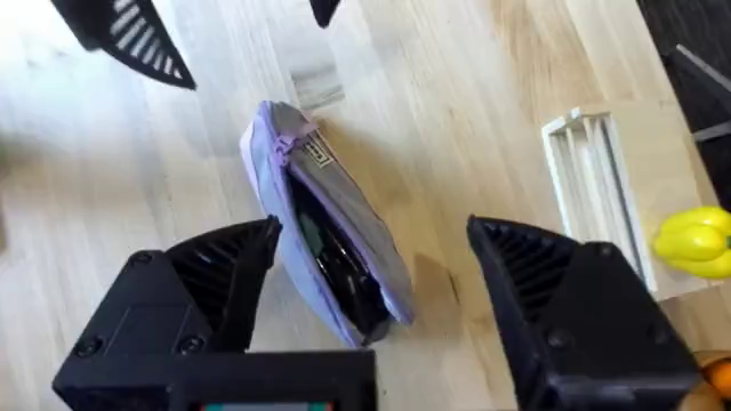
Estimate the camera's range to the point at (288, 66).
424 millimetres
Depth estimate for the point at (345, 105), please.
424 millimetres
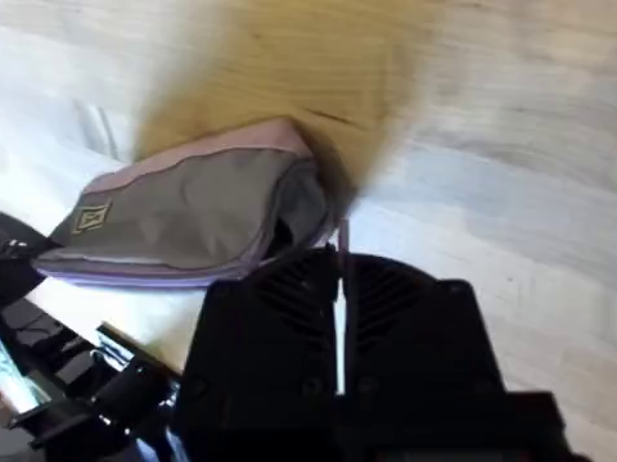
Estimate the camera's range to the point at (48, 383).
850 millimetres
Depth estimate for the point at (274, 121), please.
274 millimetres
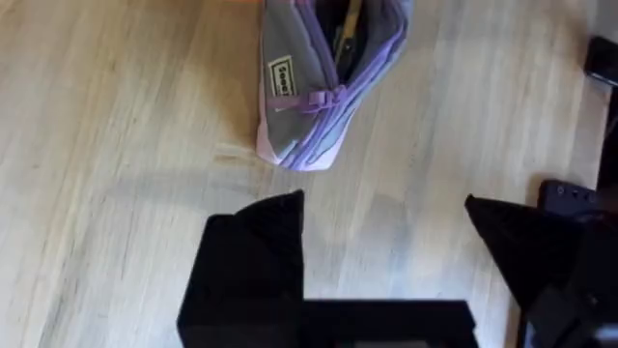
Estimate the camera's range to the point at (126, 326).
295 millimetres
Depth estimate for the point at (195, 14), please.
318 millimetres
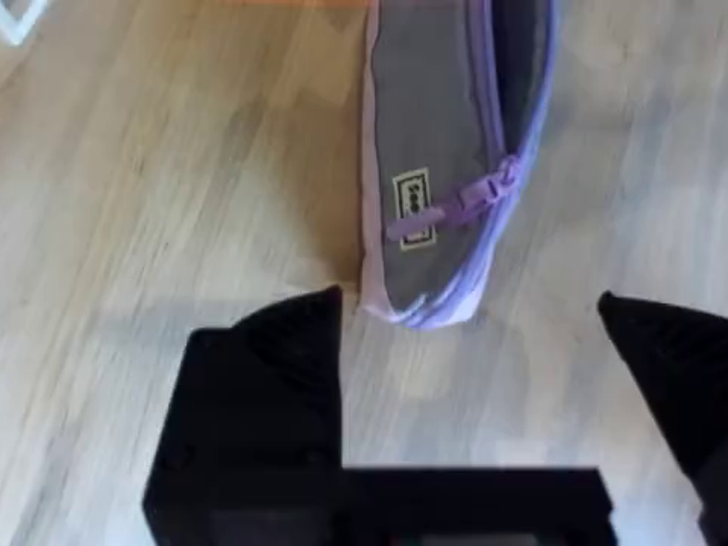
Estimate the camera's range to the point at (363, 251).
339 millimetres
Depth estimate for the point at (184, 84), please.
335 millimetres
